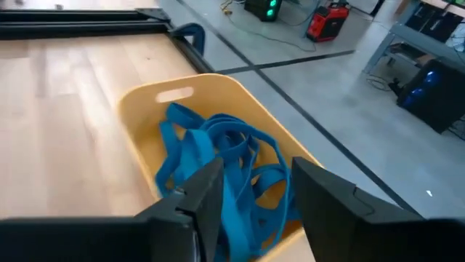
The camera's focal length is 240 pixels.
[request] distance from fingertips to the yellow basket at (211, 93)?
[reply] 20.5 centimeters from the fingertips.
